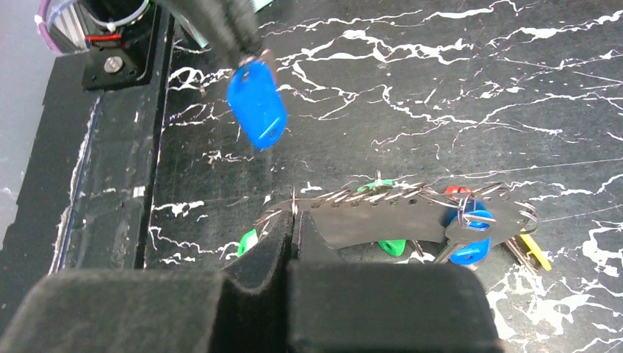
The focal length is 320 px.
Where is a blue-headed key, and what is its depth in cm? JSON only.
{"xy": [253, 98], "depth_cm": 11.6}
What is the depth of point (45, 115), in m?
0.312
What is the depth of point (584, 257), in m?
0.206
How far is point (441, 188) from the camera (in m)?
0.235
